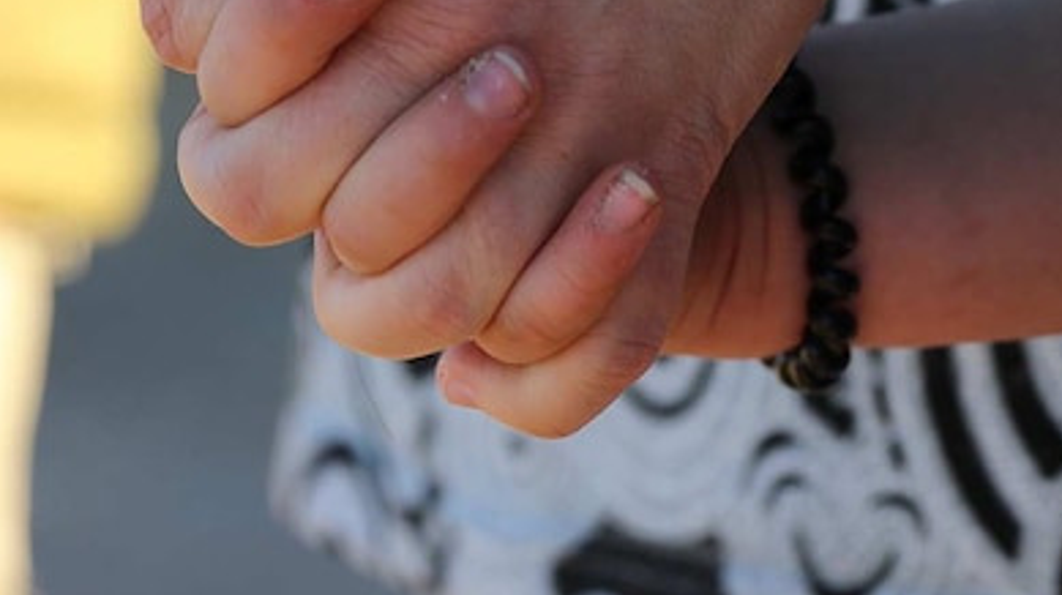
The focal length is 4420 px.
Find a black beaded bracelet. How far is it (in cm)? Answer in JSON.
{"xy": [823, 238], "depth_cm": 70.0}
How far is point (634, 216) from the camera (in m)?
0.61
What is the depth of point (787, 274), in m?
0.70
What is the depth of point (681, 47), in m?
0.62
